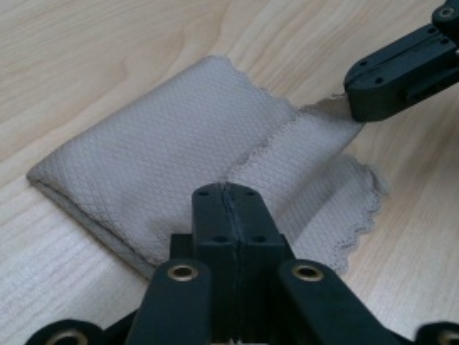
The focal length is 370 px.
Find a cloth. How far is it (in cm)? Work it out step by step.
Position in the image: (207, 132)
Edges: (29, 172), (355, 161)
Apparent span = sqrt((355 - 29)^2 + (172 - 161)^2) = 326 px
Actual span: about 16.1 cm
Distance = focal length * actual span / apparent span = 370 * 16.1 / 326 = 18.3 cm
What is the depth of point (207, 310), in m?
0.06
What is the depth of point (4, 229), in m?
0.14
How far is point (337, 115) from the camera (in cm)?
16.7
